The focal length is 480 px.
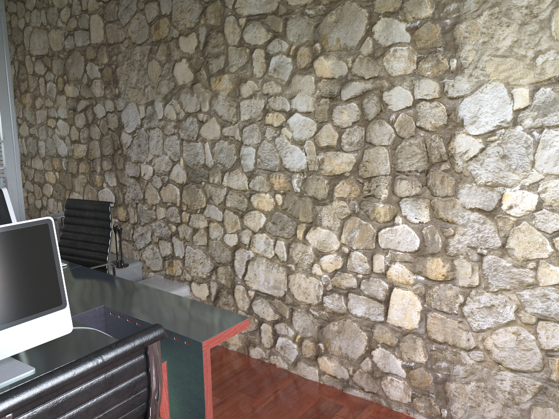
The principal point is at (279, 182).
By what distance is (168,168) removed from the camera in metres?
3.41

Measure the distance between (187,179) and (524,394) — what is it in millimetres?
2279

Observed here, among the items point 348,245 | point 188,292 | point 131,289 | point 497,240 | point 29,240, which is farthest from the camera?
point 188,292

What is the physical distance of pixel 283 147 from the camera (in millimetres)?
2774

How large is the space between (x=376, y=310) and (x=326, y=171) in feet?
2.55

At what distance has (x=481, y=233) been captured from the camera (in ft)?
7.09

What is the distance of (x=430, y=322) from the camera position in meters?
2.36

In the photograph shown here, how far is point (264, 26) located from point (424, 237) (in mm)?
1454

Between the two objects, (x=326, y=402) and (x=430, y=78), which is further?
(x=326, y=402)

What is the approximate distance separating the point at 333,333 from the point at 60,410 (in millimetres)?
1856

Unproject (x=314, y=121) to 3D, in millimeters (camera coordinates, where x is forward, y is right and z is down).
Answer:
(2621, 188, -329)

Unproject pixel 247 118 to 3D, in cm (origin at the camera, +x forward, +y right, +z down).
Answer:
(291, -19, -39)

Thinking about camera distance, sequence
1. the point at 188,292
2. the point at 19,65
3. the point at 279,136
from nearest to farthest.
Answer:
1. the point at 279,136
2. the point at 188,292
3. the point at 19,65

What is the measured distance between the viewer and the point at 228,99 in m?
2.98

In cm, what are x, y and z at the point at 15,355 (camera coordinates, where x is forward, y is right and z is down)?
(170, -93, 61)

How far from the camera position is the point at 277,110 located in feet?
9.08

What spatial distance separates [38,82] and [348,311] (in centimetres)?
346

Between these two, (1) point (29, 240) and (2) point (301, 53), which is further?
(2) point (301, 53)

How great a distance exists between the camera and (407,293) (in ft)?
7.88

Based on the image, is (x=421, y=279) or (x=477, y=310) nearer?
(x=477, y=310)

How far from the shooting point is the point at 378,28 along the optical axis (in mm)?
2326

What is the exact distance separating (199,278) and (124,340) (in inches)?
87.5

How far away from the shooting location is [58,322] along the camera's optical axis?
5.49 ft
